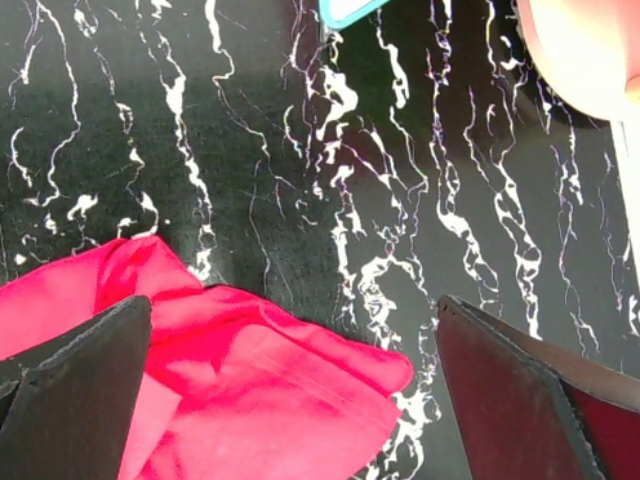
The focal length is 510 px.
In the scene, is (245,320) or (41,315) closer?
(41,315)

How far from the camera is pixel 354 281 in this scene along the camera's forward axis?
1.288 feet

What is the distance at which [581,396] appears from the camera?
7.9 cm

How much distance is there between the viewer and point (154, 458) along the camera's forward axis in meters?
0.315

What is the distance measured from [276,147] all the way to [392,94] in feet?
0.354

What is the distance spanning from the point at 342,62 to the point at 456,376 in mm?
320

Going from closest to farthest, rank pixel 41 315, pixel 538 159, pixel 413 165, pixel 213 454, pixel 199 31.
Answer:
pixel 41 315 < pixel 213 454 < pixel 199 31 < pixel 413 165 < pixel 538 159

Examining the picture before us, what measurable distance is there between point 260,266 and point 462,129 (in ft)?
0.678

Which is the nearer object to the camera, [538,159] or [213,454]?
[213,454]

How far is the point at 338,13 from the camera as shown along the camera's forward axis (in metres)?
0.376

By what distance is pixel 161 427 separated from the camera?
0.313 metres

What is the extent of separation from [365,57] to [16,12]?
0.837ft

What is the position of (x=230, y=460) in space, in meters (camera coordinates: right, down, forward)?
(-0.058, 0.143, 0.323)

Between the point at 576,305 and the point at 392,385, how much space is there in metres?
0.204

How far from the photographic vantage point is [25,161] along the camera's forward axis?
32.9 cm

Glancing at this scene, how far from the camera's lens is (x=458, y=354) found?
0.437ft

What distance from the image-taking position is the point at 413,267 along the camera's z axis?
16.07 inches

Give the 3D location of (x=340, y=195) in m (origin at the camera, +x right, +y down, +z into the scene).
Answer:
(0.015, -0.034, 0.394)

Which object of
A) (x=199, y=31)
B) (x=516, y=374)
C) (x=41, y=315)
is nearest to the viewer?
(x=516, y=374)

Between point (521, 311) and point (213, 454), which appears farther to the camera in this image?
point (521, 311)

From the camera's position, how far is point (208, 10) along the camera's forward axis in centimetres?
37.2

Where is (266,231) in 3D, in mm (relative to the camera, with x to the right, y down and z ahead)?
(-40, -6, 375)

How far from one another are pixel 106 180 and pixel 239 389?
170 mm
